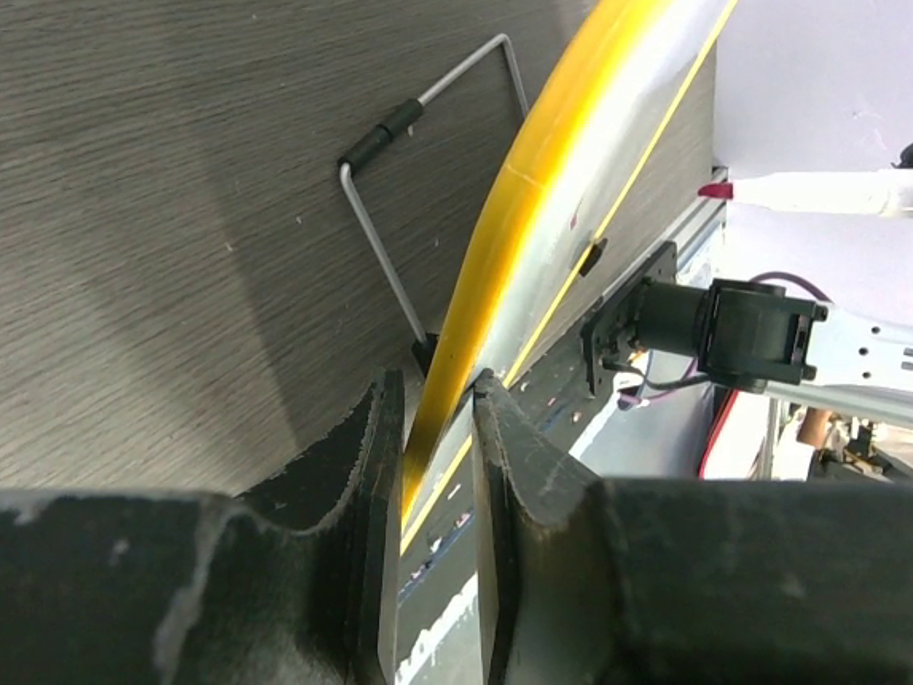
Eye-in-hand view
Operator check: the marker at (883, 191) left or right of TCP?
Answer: right
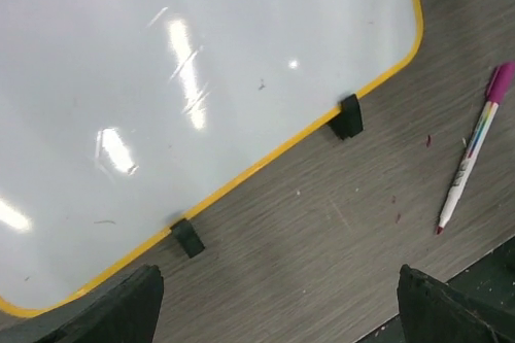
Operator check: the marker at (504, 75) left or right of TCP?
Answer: right
